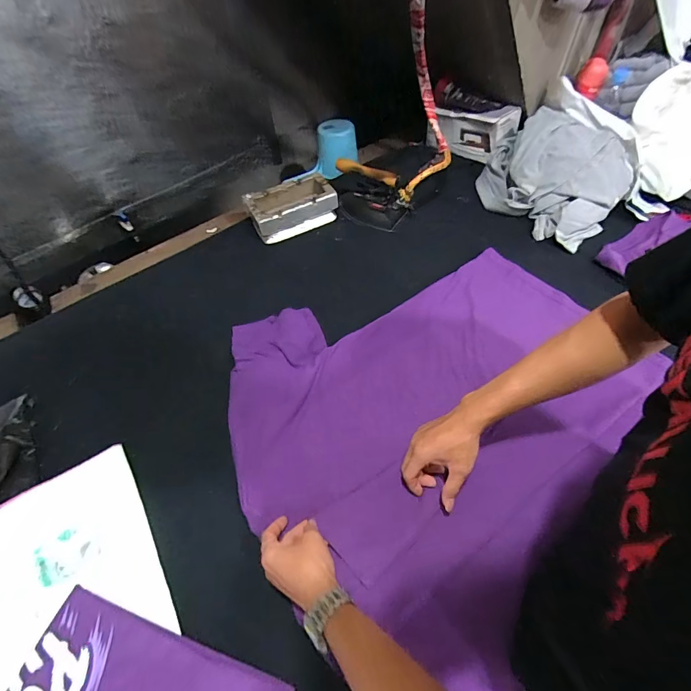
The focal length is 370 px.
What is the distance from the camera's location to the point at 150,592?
0.522m

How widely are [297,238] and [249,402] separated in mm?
488

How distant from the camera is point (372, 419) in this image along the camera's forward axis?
66.3 cm

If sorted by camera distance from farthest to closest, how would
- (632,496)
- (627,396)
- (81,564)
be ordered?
(627,396), (81,564), (632,496)

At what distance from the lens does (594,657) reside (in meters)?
0.433

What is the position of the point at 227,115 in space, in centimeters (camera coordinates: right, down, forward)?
(-39.8, -77.4, 124.0)

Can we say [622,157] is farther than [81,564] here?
Yes

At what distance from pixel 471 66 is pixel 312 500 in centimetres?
121.8

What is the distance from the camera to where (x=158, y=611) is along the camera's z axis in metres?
0.509

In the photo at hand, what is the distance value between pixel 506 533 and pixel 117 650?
1.707 feet

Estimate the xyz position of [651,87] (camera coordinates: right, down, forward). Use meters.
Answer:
(0.732, -0.617, 0.880)

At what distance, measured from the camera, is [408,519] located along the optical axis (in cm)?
54.3

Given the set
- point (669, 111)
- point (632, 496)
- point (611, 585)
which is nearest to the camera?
point (632, 496)

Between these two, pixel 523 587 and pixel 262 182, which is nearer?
pixel 523 587

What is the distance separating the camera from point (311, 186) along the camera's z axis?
97.0 cm

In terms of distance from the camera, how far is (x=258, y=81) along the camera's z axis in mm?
1168

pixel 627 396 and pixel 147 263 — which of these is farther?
pixel 147 263

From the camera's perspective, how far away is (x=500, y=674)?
1.458 feet

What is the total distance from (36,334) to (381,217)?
0.854 meters

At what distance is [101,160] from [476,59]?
1.098 meters

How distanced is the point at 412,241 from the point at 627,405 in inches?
22.83

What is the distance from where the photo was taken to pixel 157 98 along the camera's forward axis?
42.33 inches

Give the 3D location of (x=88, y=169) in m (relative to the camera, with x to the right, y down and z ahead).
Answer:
(-0.726, -0.496, 1.039)
